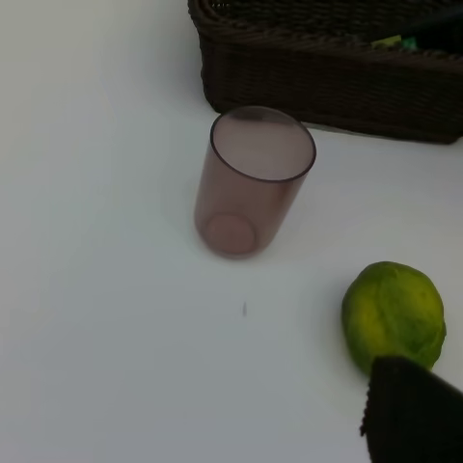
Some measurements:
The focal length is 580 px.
Measure the width of the cup near 251,178 from the image.
Answer:
It's about 6.3 centimeters across.
What is the longest measurement of the cup near 251,178?
Answer:
That's around 10.8 centimeters.
Guess how far the cup near 251,178 is from the lens.
Answer:
Roughly 35.1 centimeters from the viewpoint.
